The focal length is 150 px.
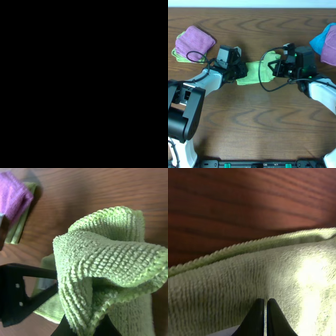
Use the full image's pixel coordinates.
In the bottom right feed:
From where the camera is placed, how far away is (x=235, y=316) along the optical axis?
0.293ft

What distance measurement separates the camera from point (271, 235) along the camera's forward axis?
11.4 cm

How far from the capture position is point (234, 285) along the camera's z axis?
0.087 metres

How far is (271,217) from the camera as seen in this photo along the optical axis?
0.377ft

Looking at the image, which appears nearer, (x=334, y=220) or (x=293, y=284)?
(x=293, y=284)

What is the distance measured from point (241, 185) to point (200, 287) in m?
0.070

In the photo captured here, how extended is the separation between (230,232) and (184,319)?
0.180 ft

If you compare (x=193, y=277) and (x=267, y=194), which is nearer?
(x=193, y=277)

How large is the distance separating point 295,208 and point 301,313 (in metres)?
0.085

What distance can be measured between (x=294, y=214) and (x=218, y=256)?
0.244 feet

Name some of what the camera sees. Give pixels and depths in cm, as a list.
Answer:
- cloth (314, 275): 11.6 cm

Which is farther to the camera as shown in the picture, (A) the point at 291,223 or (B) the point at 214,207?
(A) the point at 291,223

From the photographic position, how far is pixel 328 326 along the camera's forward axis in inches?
5.02

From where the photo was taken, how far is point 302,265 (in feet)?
0.354

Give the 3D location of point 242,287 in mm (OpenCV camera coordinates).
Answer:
(-5, 21, 89)

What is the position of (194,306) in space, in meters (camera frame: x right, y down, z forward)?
(-0.029, 0.028, 0.079)

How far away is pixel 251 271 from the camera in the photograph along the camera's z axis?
0.301 ft

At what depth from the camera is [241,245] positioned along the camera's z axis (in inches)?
3.78
